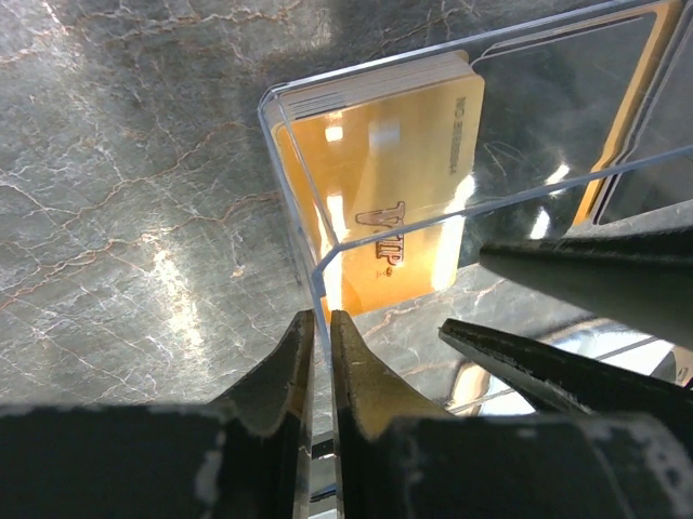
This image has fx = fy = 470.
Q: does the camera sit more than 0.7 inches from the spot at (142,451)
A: Yes.
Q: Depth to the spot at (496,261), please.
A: About 5.6 inches.
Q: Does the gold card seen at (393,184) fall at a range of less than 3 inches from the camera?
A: No.
